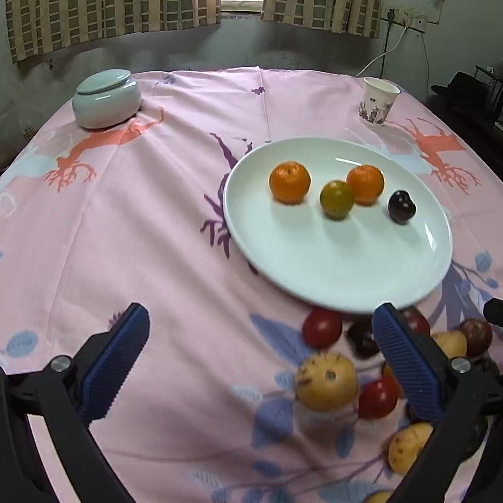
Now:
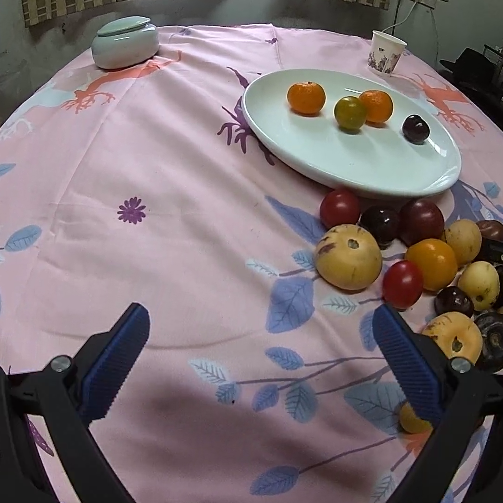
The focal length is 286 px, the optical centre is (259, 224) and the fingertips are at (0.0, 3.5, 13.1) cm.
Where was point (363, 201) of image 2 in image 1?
[346, 317]
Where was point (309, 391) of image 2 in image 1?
[287, 493]
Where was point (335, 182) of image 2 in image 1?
[317, 302]
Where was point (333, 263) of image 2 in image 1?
[310, 395]
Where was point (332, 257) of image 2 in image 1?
[310, 390]
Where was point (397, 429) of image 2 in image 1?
out of view
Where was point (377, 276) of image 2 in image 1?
[353, 397]
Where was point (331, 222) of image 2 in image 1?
[313, 343]
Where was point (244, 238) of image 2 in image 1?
[229, 362]
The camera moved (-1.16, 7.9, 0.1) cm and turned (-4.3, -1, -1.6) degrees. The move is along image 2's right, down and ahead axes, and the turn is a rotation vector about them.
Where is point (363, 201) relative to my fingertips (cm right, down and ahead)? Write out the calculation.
Match in image 1: (346, 317)
Lens distortion: too large to triangulate
Depth ≈ 22.5 cm
Right of the camera ≈ 8.6 cm
Down from the camera ≈ -1.9 cm
Offset = (right, down, depth) − fingertips = (8.6, -1.9, 22.5) − (0.0, 3.5, 13.1) = (8.6, -5.4, 9.4) cm
Between the fingers? no
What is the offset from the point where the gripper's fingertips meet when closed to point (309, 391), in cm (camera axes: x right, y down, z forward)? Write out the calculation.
Match in image 1: (287, 493)
Lens distortion: too large to triangulate
Depth ≈ 14.0 cm
Right of the camera ≈ 2.8 cm
Down from the camera ≈ 9.4 cm
Offset = (right, down, depth) − fingertips = (2.8, 9.4, 14.0) − (0.0, 3.5, 13.1) = (2.8, 5.9, 0.9) cm
Between the fingers? no
